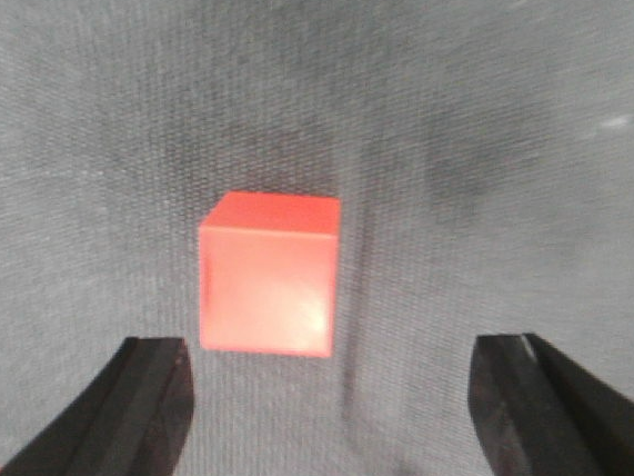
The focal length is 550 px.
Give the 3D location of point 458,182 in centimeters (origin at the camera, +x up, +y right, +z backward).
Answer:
(1.5, 3.9, -15.2)

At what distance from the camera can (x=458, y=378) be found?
0.173 metres

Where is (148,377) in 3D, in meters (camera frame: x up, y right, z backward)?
(-0.027, -0.032, -0.107)

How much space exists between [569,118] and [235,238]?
9.2 cm

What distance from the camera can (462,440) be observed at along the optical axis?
7.12 inches

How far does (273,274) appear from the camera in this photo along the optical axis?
13.0 cm

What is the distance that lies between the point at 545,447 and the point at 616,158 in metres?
0.089

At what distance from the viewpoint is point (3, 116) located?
15.1 centimetres

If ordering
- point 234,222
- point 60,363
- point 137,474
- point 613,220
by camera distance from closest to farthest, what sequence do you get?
point 137,474
point 234,222
point 613,220
point 60,363

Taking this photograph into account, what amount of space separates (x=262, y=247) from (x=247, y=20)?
0.059m

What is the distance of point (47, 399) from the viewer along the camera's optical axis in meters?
0.183

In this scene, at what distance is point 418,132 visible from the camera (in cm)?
14.7

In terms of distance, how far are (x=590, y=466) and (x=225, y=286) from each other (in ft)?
0.269

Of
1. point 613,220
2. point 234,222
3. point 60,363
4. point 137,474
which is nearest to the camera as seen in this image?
point 137,474

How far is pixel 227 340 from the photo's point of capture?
0.136 metres

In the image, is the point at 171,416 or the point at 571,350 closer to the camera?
the point at 171,416

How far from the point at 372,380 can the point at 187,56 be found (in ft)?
0.363

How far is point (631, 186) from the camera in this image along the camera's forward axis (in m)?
0.149

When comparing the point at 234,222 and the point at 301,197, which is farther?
the point at 301,197

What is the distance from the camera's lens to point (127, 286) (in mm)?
168

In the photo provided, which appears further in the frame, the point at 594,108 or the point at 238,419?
the point at 238,419

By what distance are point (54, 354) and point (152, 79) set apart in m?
0.093

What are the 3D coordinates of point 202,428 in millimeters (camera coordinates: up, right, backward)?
(-63, -38, -185)
